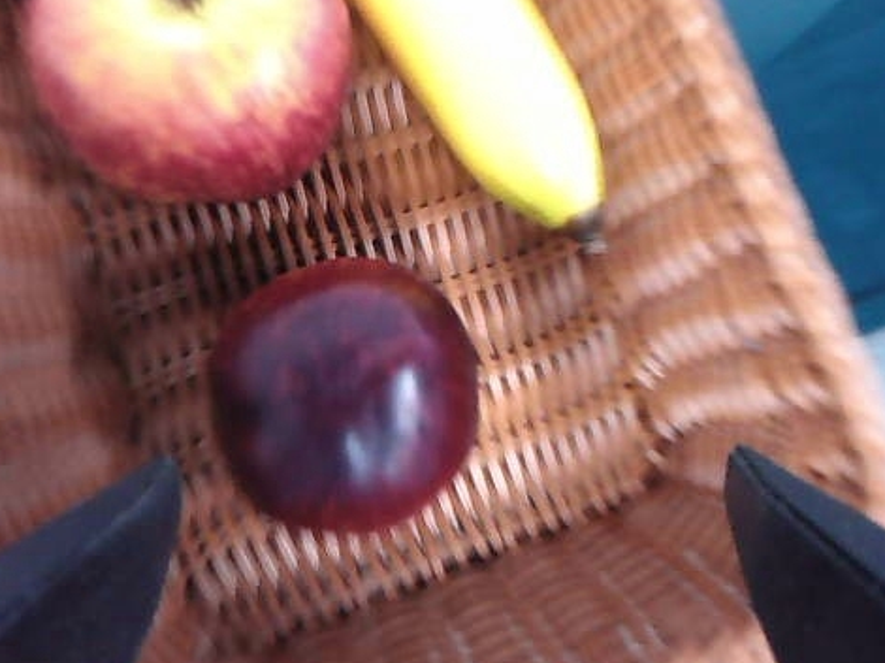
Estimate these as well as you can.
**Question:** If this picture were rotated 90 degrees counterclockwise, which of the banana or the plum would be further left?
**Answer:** The banana.

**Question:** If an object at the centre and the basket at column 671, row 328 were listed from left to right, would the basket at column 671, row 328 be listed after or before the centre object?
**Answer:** After.

